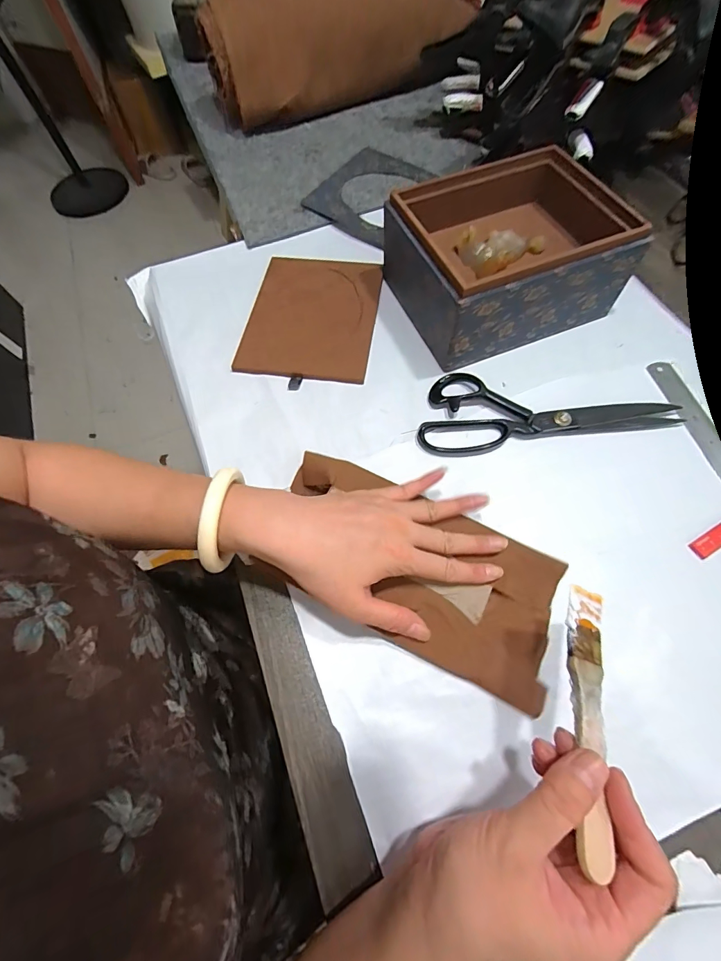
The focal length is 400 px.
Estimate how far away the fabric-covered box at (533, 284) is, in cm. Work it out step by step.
Opposite edges: (401, 308), (649, 222)
Actual span across the view ~ 29.4 cm
Apparent span = sqrt((649 - 401)**2 + (308 - 222)**2) = 262 px
Depth = focal length * actual span / apparent span = 400 * 29.4 / 262 = 44.9 cm
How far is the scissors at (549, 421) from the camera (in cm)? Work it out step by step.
Opposite edges: (421, 425), (681, 423)
Actual span across the view ~ 26.9 cm
Apparent span = sqrt((681 - 421)**2 + (425 - 423)**2) = 260 px
Depth = focal length * actual span / apparent span = 400 * 26.9 / 260 = 41.4 cm
